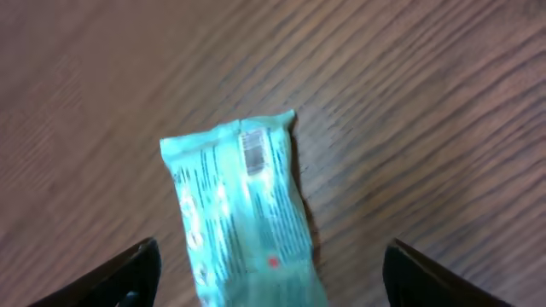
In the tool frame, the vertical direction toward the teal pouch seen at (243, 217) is down.
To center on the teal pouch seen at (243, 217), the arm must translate left.
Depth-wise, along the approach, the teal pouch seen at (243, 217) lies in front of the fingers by 50 mm.
